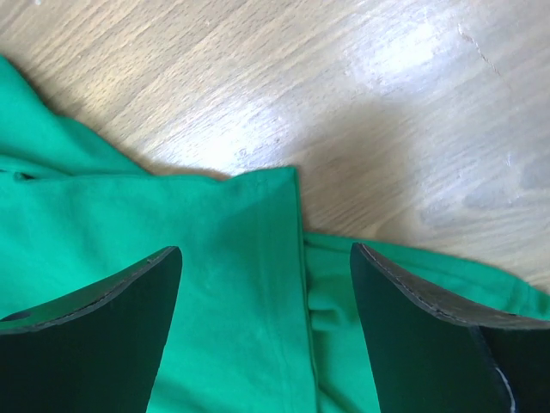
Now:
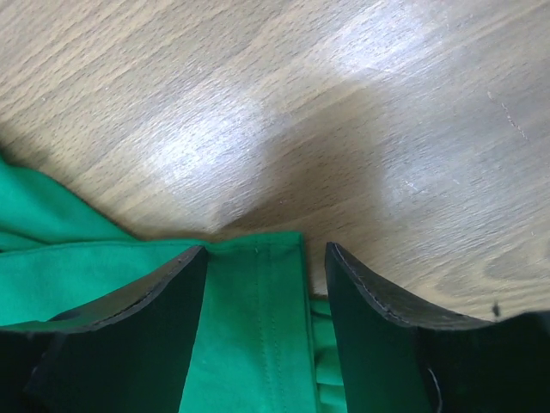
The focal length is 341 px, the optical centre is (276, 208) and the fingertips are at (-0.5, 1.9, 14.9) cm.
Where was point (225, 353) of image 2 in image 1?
[227, 278]
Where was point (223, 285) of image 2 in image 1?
[227, 216]
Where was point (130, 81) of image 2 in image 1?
[149, 37]
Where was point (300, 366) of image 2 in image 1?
[293, 292]
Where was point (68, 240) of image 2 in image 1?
[96, 175]
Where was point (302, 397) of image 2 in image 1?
[294, 320]
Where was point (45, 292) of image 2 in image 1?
[75, 216]
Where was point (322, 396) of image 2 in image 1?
[314, 322]
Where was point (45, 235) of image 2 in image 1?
[77, 168]
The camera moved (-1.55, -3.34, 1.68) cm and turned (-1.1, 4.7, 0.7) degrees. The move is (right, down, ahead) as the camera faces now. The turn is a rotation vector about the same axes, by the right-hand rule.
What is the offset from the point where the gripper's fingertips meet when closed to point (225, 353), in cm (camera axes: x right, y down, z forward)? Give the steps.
Same point in image 1: (227, 278)
Lens distortion: small
With the camera's turn undone = (227, 278) rotated by (1.1, -4.7, -0.7) degrees = (199, 273)
Parallax in y = 273 - 353 = -80 px
Pixels from centre = 273 - 208 = 65 px
Depth = (focal length * move down - pixels from centre * move ahead) / parallax = (341 * (-3.34) - 65 * 1.68) / (-80) = (-1138.94 - 109.2) / (-80) = -1248.14 / (-80) = 15.6 cm
Right of the camera = (x - centre x) * depth / focal length = (225 - 276) * 15.6 / 341 = -2.3 cm
Down from the camera = (y - centre y) * depth / focal length = (353 - 208) * 15.6 / 341 = 6.6 cm
From the fingertips = (right, down, depth) - fingertips = (-2.3, 6.6, 15.6) - (-0.5, 1.9, 14.9) = (-1.8, 4.7, 0.7) cm
Would the fingertips close on that exact spot? no
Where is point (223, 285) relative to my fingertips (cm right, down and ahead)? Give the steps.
Same point in image 1: (227, 216)
Lens distortion: small
With the camera's turn undone = (227, 216) rotated by (1.1, -4.7, -0.7) degrees = (198, 210)
Parallax in y = 210 - 285 = -75 px
Pixels from centre = 210 - 208 = 2 px
Depth = (focal length * move down - pixels from centre * move ahead) / parallax = (341 * (-3.34) - 2 * 1.68) / (-75) = (-1138.94 - 3.36) / (-75) = -1142.3 / (-75) = 15.2 cm
Right of the camera = (x - centre x) * depth / focal length = (223 - 276) * 15.2 / 341 = -2.4 cm
Down from the camera = (y - centre y) * depth / focal length = (285 - 208) * 15.2 / 341 = 3.4 cm
From the fingertips = (right, down, depth) - fingertips = (-2.4, 3.4, 15.2) - (-0.5, 1.9, 14.9) = (-1.9, 1.5, 0.3) cm
Would the fingertips close on that exact spot? maybe
